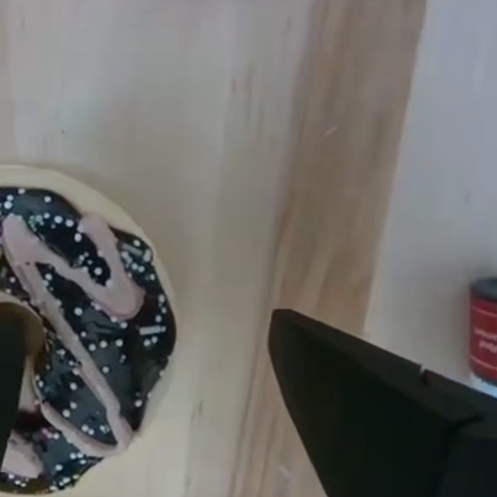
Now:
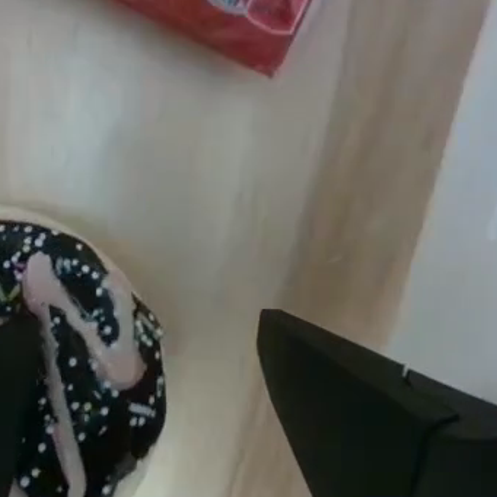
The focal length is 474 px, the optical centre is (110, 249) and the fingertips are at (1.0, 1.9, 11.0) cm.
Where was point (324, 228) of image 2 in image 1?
[317, 104]
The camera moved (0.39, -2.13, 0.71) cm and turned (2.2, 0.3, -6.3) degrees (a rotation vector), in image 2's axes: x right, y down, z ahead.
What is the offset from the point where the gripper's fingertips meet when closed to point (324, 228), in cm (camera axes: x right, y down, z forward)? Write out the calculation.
Same point in image 1: (317, 104)
Lens distortion: small
Corrected for the turn = (317, 104) rotated by (-2.2, -0.3, 6.3) degrees = (325, 147)
Disparity in y = 147 − 228 = -81 px
Pixels from centre = 147 − 249 = -102 px
Depth = (focal length × move down − pixels from centre × move ahead) ÷ disparity = (474 × (-2.13) − (-102) × 0.71) ÷ (-81) = (-1009.62 − (-72.42)) ÷ (-81) = -937.2 ÷ (-81) = 11.6 cm
Right of the camera = (x − centre x) × depth ÷ focal length = (324 − 110) × 11.6 ÷ 474 = 5.2 cm
Down from the camera = (y − centre y) × depth ÷ focal length = (228 − 249) × 11.6 ÷ 474 = -0.5 cm
Offset = (right, down, depth) − fingertips = (5.2, -0.5, 11.6) − (1.0, 1.9, 11.0) = (4.2, -2.4, 0.6) cm
Between the fingers? no
